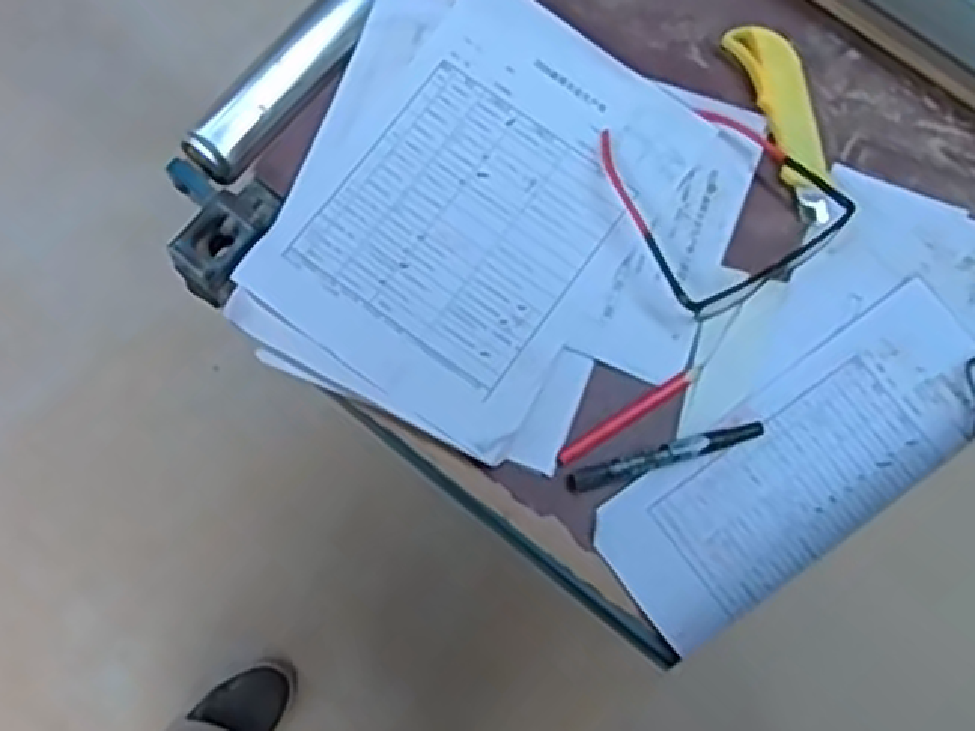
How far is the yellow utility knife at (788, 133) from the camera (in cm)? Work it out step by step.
Edges: (740, 26), (828, 220)
Real size parallel to the image plane ≈ 15.2 cm
Size in pixels = √((828 − 740)² + (220 − 26)²) = 213 px
Focal length ≈ 1060 px
Distance = focal length × real size / size in pixels = 1060 × 15.2 / 213 = 75.6 cm
